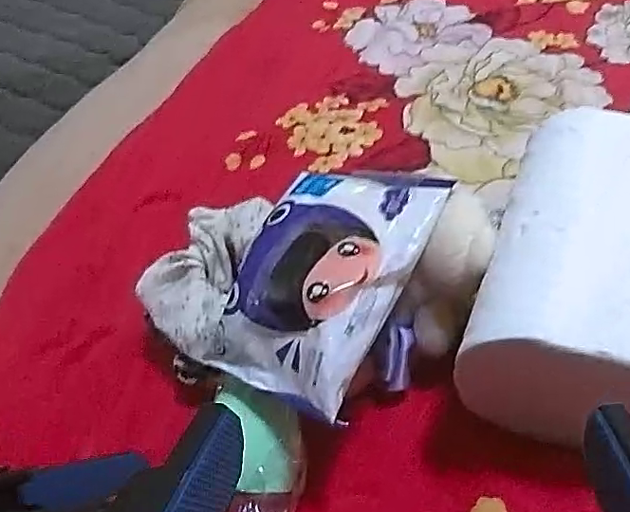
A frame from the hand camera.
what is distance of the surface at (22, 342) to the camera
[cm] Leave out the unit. 36.8
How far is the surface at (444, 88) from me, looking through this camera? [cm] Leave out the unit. 42.7
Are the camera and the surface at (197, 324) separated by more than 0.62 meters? no
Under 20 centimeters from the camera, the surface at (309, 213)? no
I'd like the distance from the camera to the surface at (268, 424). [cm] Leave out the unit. 23.1
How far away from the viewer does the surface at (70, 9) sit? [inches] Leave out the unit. 28.3
